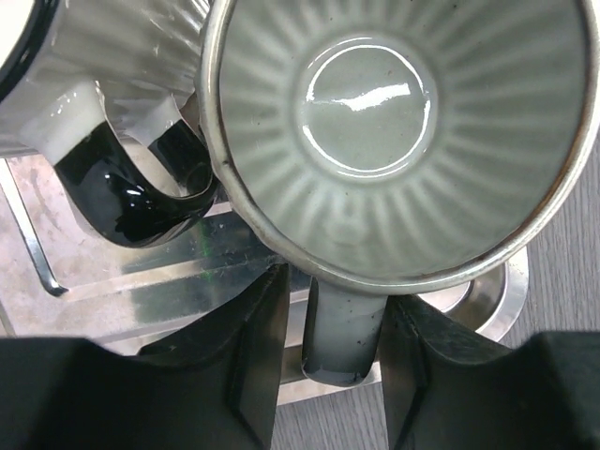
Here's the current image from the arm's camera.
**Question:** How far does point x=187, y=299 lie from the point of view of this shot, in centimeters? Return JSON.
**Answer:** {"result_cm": 17.6}

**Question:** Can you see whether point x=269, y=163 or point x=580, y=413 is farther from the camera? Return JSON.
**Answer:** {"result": "point x=269, y=163"}

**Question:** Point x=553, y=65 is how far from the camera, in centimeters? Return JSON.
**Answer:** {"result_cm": 9.3}

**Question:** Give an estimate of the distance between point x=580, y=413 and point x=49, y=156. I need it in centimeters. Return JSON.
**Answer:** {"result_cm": 8.8}

